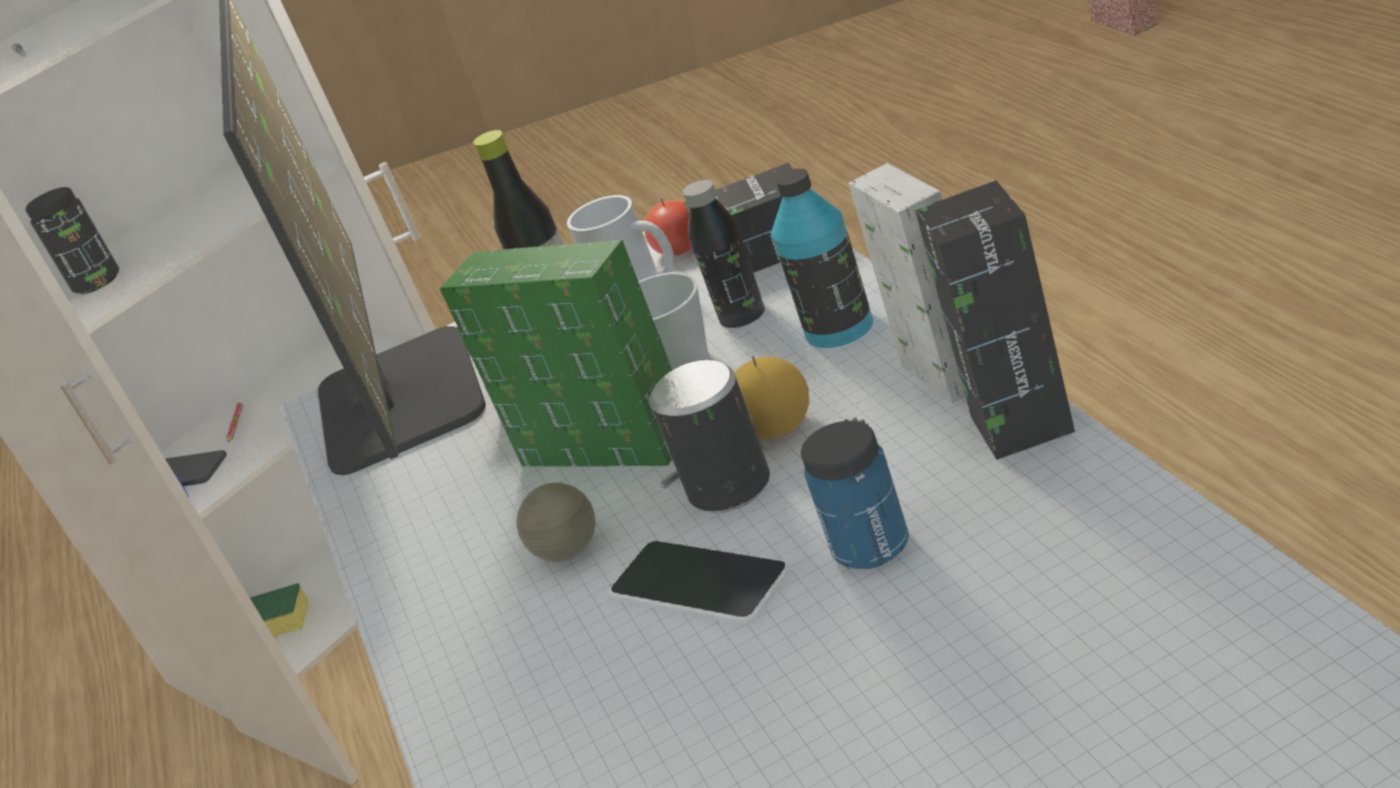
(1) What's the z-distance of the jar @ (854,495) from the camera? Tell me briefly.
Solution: 1.16 m, roughly.
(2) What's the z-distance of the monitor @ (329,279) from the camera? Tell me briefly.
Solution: 1.45 m, roughly.
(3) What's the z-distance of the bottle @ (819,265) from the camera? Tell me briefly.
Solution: 1.43 m, roughly.
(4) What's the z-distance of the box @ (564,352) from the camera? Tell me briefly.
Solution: 1.37 m, roughly.
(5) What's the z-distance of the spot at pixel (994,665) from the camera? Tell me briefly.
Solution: 1.07 m, roughly.
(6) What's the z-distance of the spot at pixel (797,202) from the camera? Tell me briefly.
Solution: 1.42 m, roughly.
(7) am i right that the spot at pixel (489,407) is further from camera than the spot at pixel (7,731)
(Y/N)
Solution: N
